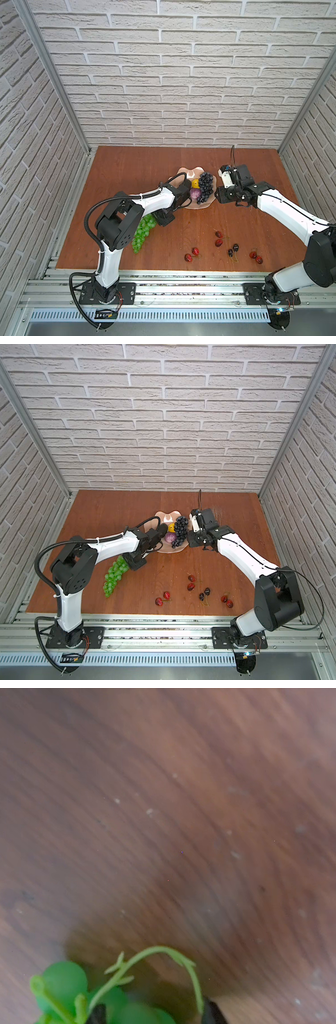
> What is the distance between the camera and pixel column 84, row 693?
Maybe 60 mm.
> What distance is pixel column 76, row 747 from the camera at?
67 mm.
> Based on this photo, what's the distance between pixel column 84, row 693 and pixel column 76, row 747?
They're about 11 mm apart.
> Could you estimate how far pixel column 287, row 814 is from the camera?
Looks like 61 mm.
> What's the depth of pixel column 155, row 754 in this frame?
That's 62 mm.
